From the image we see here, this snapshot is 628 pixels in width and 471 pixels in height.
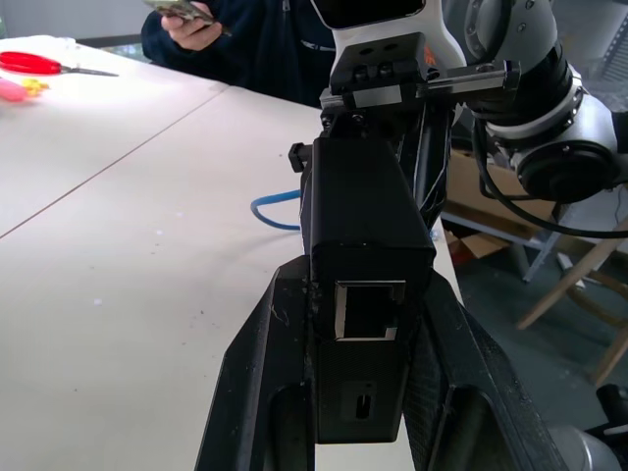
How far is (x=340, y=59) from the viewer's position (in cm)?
15.0

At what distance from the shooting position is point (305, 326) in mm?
71

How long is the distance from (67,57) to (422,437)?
809mm

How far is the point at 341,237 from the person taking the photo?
7.0 centimetres

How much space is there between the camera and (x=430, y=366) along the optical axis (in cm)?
6.7

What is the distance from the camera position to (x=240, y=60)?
78.6 centimetres

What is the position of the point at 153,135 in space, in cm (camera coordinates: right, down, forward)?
(-20.0, -12.7, 48.0)

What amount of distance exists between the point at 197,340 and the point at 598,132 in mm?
295

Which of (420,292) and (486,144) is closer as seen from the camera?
(420,292)

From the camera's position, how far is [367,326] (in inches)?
2.94

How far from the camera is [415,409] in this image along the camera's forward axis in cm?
7.7

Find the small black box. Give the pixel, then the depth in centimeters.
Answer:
(366,221), 7.6 centimeters

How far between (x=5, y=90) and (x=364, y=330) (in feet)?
1.94

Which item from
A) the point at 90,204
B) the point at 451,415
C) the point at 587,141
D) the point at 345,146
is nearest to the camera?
the point at 451,415

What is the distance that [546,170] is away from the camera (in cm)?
26.2

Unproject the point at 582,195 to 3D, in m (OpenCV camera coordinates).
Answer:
(0.188, -0.029, 0.268)

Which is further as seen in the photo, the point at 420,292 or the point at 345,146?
the point at 345,146

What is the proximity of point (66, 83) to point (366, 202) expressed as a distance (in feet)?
2.13
